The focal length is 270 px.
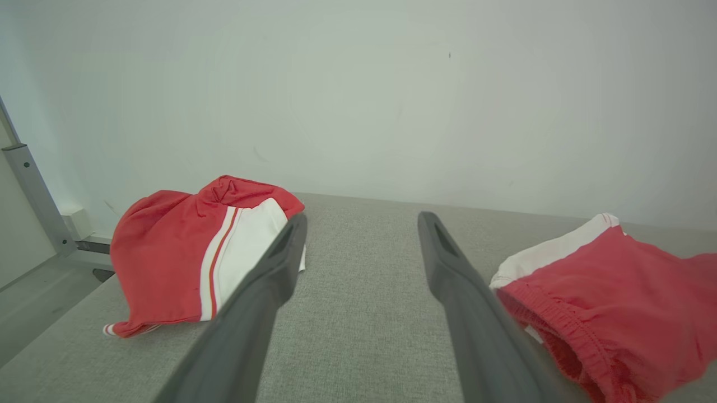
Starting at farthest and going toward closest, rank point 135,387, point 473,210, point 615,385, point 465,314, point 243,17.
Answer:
point 243,17 > point 473,210 > point 135,387 > point 615,385 > point 465,314

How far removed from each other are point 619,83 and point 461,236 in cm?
47.4

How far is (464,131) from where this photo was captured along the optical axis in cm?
55.4

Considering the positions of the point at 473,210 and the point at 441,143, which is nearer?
the point at 473,210

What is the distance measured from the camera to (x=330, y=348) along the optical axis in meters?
0.22

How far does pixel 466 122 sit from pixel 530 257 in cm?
35.1

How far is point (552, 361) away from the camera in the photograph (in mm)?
204

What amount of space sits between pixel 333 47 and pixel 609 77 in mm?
528

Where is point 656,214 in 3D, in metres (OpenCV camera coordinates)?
(0.674, 0.002, 0.584)

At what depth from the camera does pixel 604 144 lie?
0.54 metres

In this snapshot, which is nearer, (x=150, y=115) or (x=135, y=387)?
(x=135, y=387)

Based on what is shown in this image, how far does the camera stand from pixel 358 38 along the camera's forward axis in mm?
503

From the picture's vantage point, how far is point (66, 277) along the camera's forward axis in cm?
70.6

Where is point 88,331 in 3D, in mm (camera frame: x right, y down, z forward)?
(-248, 107, 230)

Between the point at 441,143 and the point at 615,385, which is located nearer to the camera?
the point at 615,385

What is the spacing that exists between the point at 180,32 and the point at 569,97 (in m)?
0.78

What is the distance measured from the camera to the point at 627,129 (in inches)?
20.47

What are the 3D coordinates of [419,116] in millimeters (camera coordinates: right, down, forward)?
(121, -200, 550)

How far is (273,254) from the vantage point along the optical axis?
8.6cm

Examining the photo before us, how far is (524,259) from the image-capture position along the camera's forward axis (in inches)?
11.12

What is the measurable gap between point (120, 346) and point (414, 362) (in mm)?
244

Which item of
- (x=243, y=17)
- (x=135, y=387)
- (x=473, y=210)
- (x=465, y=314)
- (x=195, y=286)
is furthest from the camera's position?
(x=243, y=17)

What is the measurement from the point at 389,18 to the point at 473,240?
0.43 metres
